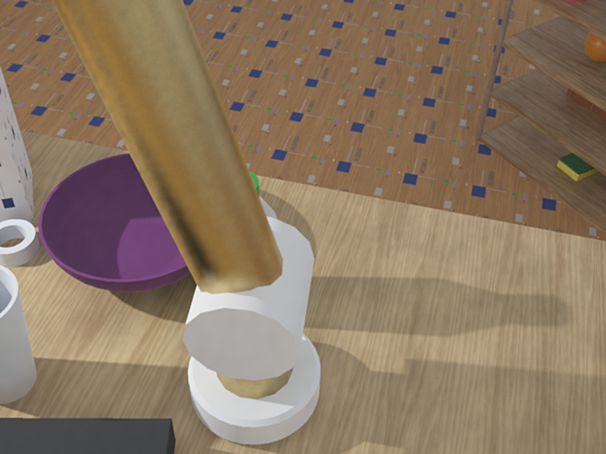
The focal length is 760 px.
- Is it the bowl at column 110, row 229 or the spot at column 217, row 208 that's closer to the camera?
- It looks like the spot at column 217, row 208 is nearer.
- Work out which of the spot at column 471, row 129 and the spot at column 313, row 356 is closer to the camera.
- The spot at column 313, row 356 is closest.
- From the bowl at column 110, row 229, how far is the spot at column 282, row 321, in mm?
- Estimated: 331 millimeters.
